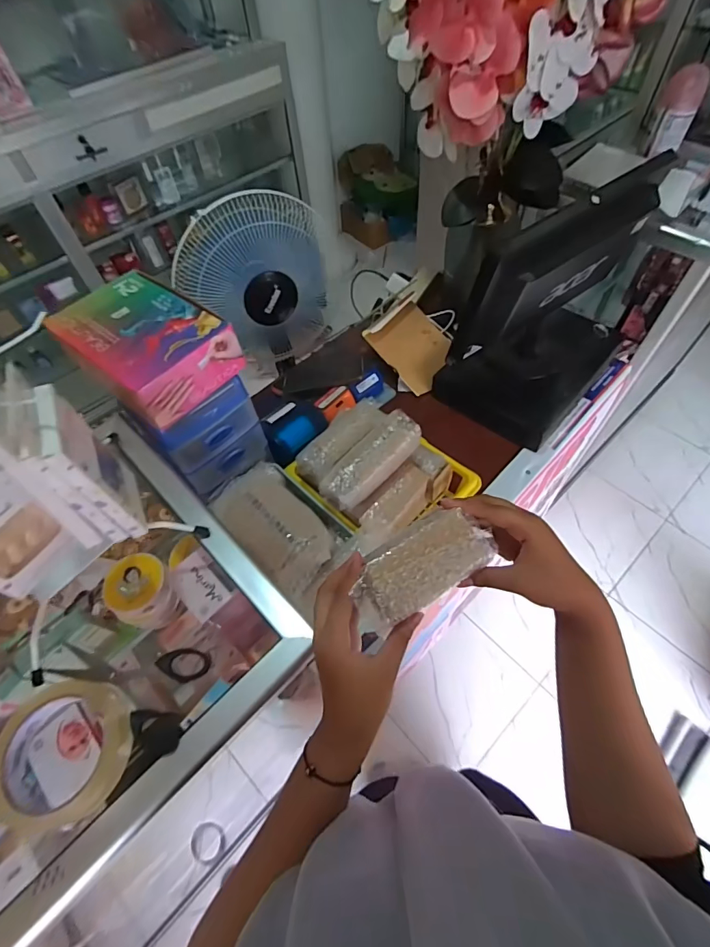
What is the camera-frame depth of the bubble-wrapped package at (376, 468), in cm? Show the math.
Opposite edges: (329, 501), (413, 421)
Real size parallel to the image plane ≈ 16.6 cm
Size in pixels = √((413 − 329)² + (501 − 421)²) = 116 px
Focal length ≈ 420 px
Depth = focal length × real size / size in pixels = 420 × 16.6 / 116 = 60.1 cm
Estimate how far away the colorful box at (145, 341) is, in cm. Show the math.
Opposite edges: (94, 290), (210, 397)
Real size parallel to the image plane ≈ 19.9 cm
Size in pixels = √((210 − 94)² + (397 − 290)²) = 158 px
Depth = focal length × real size / size in pixels = 420 × 19.9 / 158 = 52.9 cm
